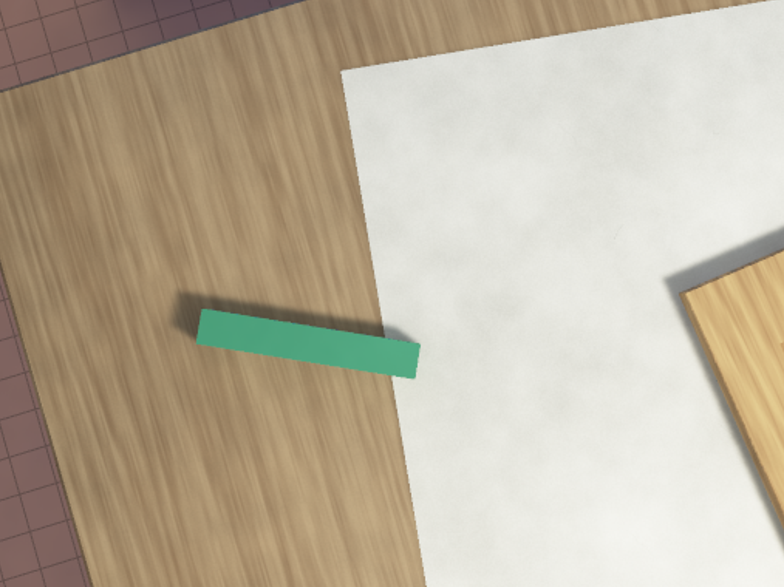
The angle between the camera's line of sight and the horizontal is 88°.
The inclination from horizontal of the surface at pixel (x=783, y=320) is 0°.
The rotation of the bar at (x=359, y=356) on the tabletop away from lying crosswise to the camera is 9°.
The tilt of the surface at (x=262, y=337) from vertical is 90°.
